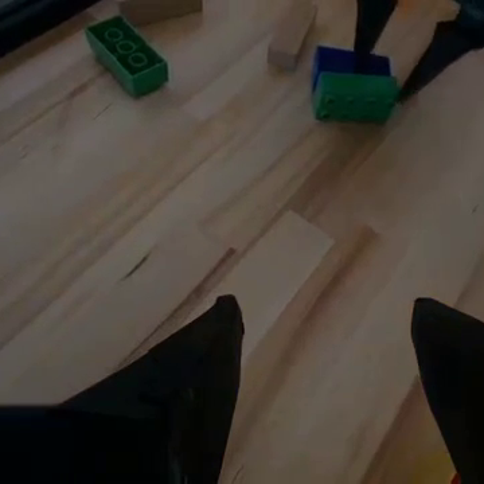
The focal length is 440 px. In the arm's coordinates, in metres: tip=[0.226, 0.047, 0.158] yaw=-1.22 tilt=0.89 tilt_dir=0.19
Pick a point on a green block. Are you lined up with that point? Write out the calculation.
Green block: pixel (137, 67)
Where the gripper would land if lowered vertically: (255, 419)
Error right in the image: about -0.102 m
Error up in the image: about 0.241 m
Image right, in the arm's axes = (cos(yaw), sin(yaw)) = (cos(-1.22), sin(-1.22)) = (0.344, -0.939)
Image up, in the arm's axes = (-sin(yaw), cos(yaw)) = (0.939, 0.344)
Move = error right * image right + error up * image up = -0.102 * (0.344, -0.939) + 0.241 * (0.939, 0.344) = (0.191, 0.179) m
Target = tip + move = (0.226, 0.047) + (0.191, 0.179) = (0.417, 0.226) m
Distance to move = sqrt(0.191^2 + 0.179^2) = 0.262 m
Lined up (within 0.02 m)? 0.262 >= 0.02, so no
